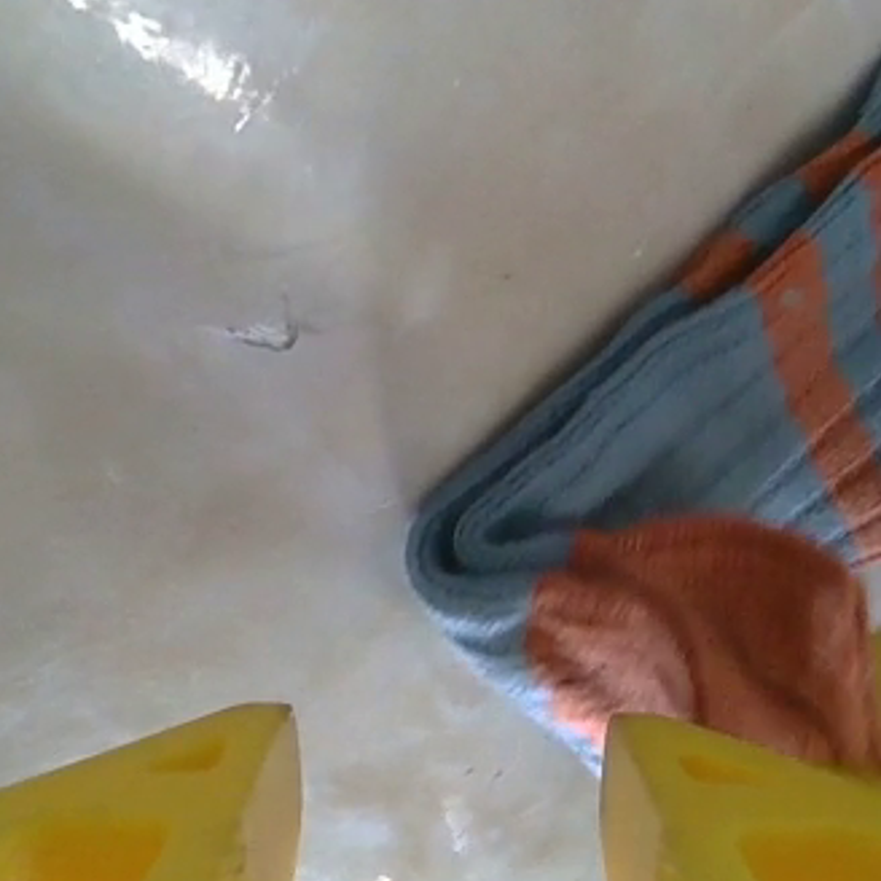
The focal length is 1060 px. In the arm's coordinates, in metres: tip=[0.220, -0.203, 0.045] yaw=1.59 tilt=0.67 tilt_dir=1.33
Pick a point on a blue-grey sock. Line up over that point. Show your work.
Blue-grey sock: at (866, 315)
Going straight down, the gripper lands at: (274, 556)
Error right in the image ≈ 0.086 m
Error up in the image ≈ 0.004 m
Image right, in the arm's axes = (cos(yaw), sin(yaw)) = (cos(1.59), sin(1.59)) = (-0.019, 1.000)
Image up, in the arm's axes = (-sin(yaw), cos(yaw)) = (-1.000, -0.019)
Move = error right × image right + error up × image up = 0.086 × (-0.019, 1.000) + 0.004 × (-1.000, -0.019) = (-0.006, 0.086) m
Goal = tip + move = (0.220, -0.203) + (-0.006, 0.086) = (0.214, -0.117) m
Length of the move = √((-0.006)² + 0.086²) = 0.086 m
Lined up already (within 0.02 m)? 0.086 ≥ 0.02, so no
